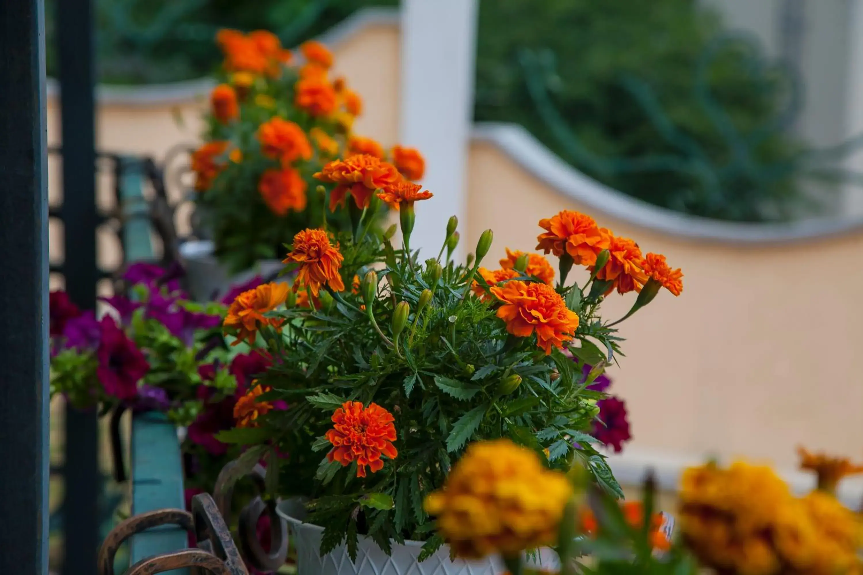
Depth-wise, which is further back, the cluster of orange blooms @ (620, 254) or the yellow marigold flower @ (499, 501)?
cluster of orange blooms
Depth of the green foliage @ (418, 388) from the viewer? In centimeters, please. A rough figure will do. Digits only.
97
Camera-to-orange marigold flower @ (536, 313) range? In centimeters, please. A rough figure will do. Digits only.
90
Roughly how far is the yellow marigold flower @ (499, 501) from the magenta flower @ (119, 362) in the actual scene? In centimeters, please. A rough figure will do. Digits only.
70
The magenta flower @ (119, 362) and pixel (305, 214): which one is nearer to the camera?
magenta flower @ (119, 362)
